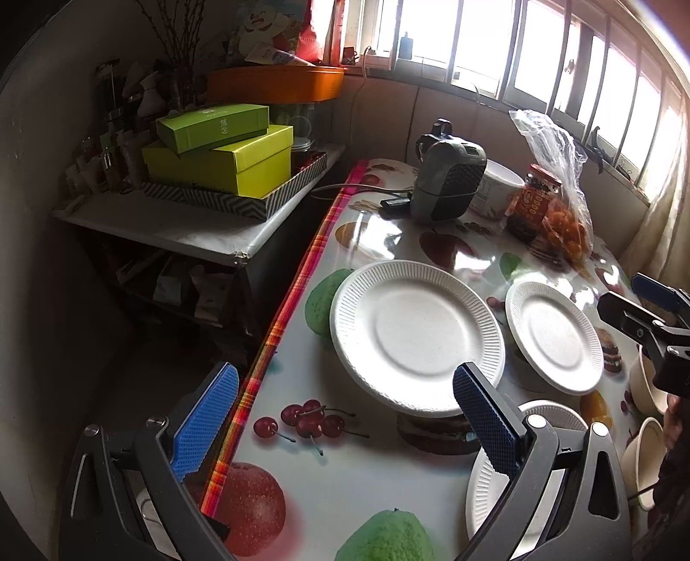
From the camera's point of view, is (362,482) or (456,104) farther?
(456,104)

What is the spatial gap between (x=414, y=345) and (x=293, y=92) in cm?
48.3

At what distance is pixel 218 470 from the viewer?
147 millimetres

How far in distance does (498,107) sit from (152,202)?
80.1 centimetres

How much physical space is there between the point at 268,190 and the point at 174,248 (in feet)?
0.59

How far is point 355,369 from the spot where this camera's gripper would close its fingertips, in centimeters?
6.9

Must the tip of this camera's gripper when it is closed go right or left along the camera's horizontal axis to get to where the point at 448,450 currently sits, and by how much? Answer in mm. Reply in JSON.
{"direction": "right", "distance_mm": 84}

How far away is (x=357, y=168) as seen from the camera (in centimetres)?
51.7

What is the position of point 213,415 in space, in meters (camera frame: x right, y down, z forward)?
(-0.048, 0.047, 0.082)

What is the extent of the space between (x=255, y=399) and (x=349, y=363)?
0.08 metres

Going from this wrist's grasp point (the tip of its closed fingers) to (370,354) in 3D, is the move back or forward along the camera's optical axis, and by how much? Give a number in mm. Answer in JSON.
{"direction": "forward", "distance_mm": 84}

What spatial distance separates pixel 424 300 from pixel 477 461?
0.558ft

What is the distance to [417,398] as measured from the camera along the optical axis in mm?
185

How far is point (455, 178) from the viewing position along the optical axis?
30.8 cm

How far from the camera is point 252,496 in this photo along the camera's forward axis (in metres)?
0.14

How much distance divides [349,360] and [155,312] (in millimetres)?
782

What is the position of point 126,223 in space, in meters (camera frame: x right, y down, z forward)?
(-0.394, -0.119, 0.352)

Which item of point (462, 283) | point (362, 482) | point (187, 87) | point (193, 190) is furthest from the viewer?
point (187, 87)

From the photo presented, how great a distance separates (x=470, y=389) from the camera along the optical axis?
88mm

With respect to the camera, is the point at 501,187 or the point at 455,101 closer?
the point at 501,187

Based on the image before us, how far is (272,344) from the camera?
0.23m

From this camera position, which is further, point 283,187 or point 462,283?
point 283,187

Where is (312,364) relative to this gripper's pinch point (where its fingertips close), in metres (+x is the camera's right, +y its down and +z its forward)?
(-0.026, 0.029, 0.086)

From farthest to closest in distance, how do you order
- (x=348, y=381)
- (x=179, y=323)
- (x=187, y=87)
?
1. (x=179, y=323)
2. (x=187, y=87)
3. (x=348, y=381)

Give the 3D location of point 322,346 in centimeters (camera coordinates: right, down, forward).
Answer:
(-1.8, 5.0, 22.9)

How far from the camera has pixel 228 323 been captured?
1.768 feet

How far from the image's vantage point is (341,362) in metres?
0.22
